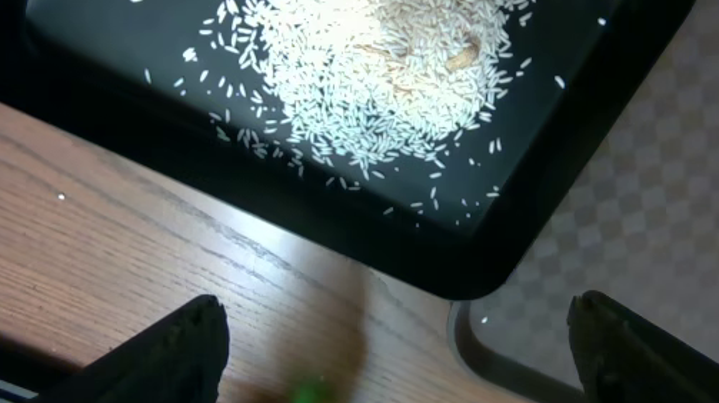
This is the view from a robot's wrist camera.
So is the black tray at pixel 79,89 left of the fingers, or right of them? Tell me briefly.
Left, no doubt.
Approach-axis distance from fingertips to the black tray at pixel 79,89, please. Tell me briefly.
Close to 14.3 centimetres.
